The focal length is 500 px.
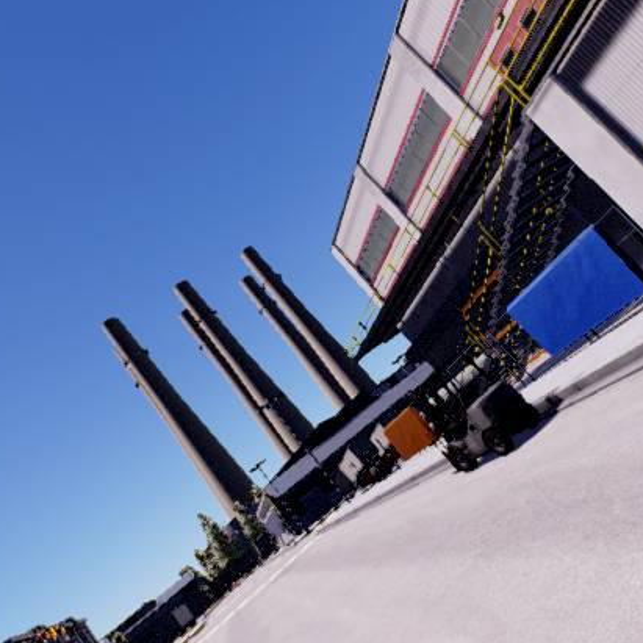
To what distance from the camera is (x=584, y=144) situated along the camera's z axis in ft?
32.5

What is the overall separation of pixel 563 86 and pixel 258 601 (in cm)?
2564

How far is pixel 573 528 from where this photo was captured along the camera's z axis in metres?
4.26

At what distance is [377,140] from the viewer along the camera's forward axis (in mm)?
27488

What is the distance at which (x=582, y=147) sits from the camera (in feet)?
32.7

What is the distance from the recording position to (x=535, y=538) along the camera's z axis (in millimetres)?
4721

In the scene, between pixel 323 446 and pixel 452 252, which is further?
pixel 323 446

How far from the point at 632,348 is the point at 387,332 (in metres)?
29.4

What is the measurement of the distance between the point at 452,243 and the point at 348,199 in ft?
28.6

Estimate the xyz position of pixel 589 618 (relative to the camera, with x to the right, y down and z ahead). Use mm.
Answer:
(1728, 1914, 2940)

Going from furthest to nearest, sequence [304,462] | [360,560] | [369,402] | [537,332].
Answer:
[369,402] > [304,462] > [537,332] > [360,560]

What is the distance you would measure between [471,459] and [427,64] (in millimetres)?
18447

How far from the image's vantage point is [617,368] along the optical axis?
8055 mm

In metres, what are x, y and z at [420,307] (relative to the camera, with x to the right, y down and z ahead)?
(6.65, -0.88, 32.31)

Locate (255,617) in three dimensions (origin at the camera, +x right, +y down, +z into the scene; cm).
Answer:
(-244, 1159, 1947)

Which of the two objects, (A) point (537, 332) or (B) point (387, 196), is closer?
(A) point (537, 332)

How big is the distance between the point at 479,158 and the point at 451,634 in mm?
19280

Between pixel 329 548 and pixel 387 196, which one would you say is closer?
pixel 329 548

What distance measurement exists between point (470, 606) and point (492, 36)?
67.9 ft

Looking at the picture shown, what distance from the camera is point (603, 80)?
364 inches

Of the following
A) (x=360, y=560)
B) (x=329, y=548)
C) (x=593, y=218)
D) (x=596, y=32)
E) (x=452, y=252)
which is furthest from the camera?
(x=452, y=252)

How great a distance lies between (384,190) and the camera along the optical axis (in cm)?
2921

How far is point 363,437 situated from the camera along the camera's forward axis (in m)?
58.2
